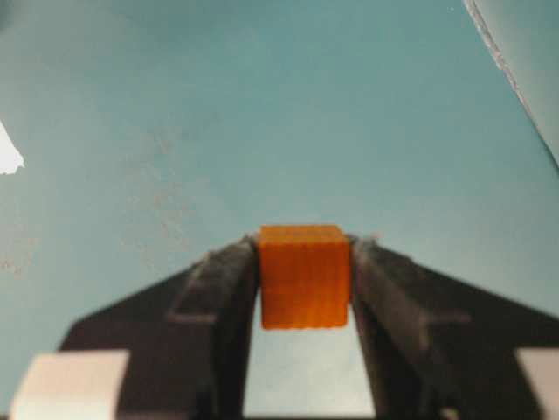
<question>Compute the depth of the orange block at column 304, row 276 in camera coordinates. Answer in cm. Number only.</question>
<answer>14.0</answer>
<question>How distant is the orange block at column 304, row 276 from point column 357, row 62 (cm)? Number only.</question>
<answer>24.0</answer>
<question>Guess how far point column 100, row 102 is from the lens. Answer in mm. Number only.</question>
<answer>338</answer>
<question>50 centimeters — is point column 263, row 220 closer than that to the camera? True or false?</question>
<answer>True</answer>
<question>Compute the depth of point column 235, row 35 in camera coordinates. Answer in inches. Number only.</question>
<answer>13.4</answer>
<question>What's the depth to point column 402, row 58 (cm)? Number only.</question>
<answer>35.2</answer>
